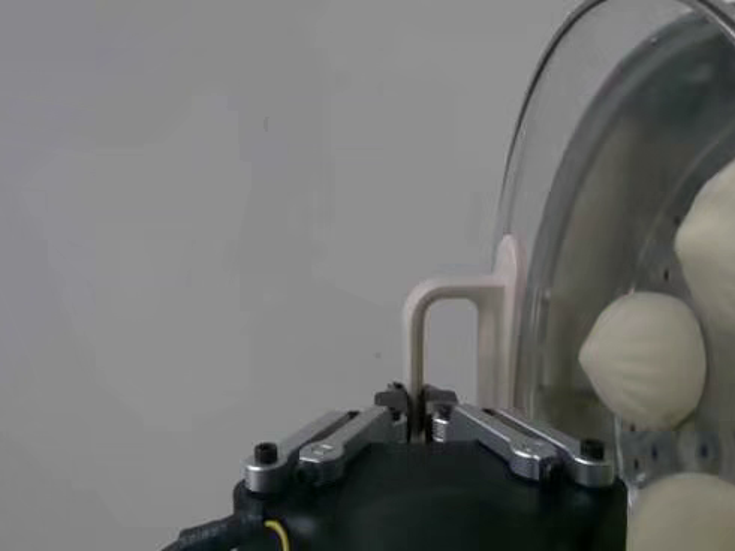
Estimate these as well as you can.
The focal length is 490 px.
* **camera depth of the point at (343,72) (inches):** 19.9
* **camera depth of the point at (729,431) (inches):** 9.2
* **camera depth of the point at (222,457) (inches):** 21.4
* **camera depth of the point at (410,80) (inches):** 19.8
